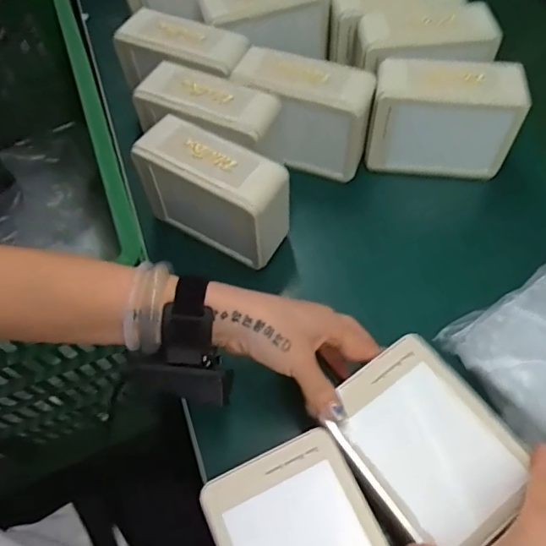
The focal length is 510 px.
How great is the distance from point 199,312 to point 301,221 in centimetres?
21.3

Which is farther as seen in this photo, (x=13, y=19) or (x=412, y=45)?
(x=13, y=19)

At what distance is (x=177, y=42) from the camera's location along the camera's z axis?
0.530 meters

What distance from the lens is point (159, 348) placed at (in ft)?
1.229

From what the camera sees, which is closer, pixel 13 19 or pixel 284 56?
pixel 284 56

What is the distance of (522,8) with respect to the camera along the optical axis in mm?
654

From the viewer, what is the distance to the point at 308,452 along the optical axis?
1.229ft

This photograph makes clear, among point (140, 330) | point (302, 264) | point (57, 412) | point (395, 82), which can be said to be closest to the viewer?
point (140, 330)

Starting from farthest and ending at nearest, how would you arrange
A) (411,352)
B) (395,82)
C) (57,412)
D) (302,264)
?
1. (57,412)
2. (302,264)
3. (395,82)
4. (411,352)

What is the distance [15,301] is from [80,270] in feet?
0.153

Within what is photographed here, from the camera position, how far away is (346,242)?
537 mm

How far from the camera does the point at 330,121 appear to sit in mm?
480

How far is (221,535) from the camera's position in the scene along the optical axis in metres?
0.356

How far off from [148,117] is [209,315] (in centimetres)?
24.0

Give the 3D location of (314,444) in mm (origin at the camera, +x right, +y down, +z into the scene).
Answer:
(31, 126, 376)

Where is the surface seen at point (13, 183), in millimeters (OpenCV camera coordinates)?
(-420, -144, 826)

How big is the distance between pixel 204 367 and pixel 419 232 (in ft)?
0.940

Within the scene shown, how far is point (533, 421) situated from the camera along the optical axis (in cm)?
36.9

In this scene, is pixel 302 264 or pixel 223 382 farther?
pixel 302 264

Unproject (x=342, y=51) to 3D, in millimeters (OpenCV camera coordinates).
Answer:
(75, -239, 552)

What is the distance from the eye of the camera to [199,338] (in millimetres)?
366

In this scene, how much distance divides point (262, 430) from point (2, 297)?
24.6 centimetres

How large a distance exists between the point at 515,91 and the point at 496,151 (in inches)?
2.40
